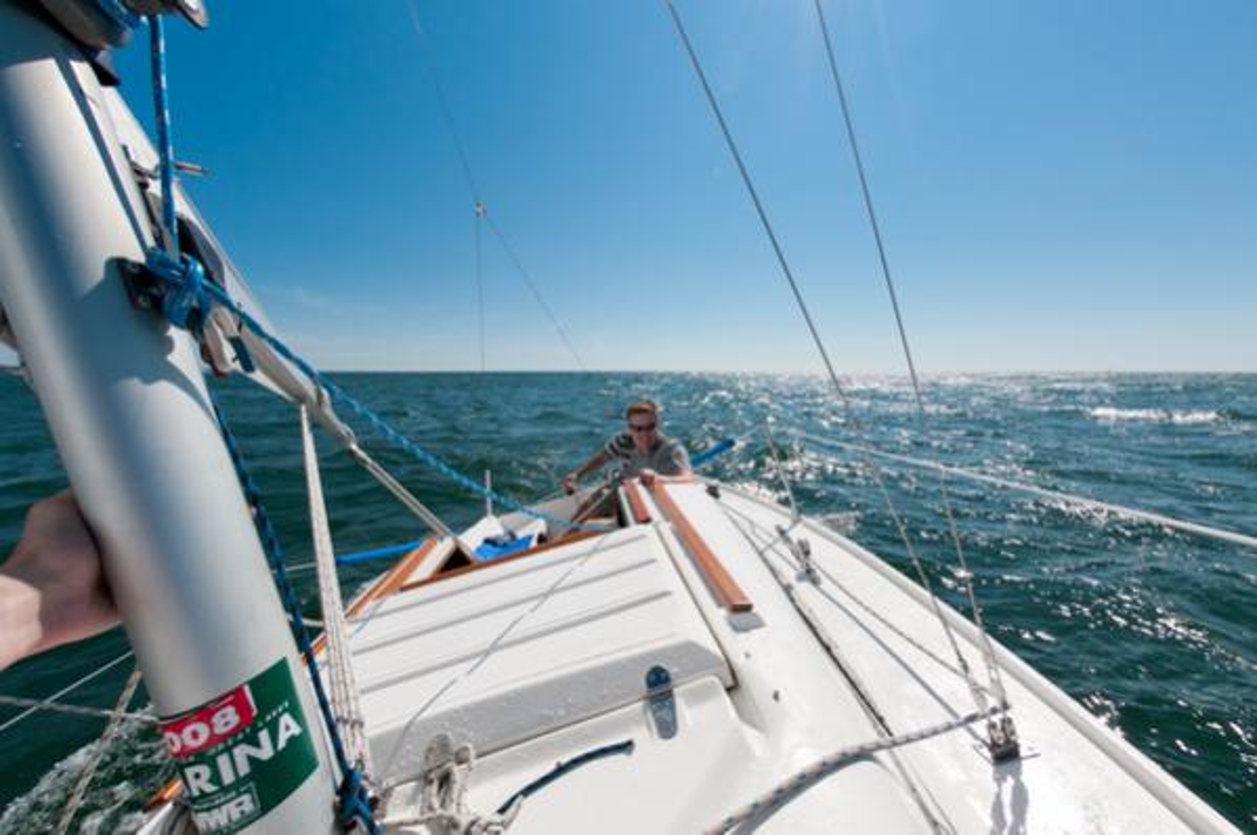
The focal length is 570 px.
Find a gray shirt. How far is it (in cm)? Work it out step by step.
Pixel: (651, 458)
Edges: (603, 450), (689, 460)
Size in pixels = √((689 - 603)² + (460 - 450)²) = 87 px
Actual size ≈ 47.0 cm
Distance = focal length × actual size / size in pixels = 570 × 47.0 / 87 = 307.9 cm
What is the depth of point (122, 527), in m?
0.668
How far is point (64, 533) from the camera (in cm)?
67.3
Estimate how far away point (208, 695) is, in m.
0.698
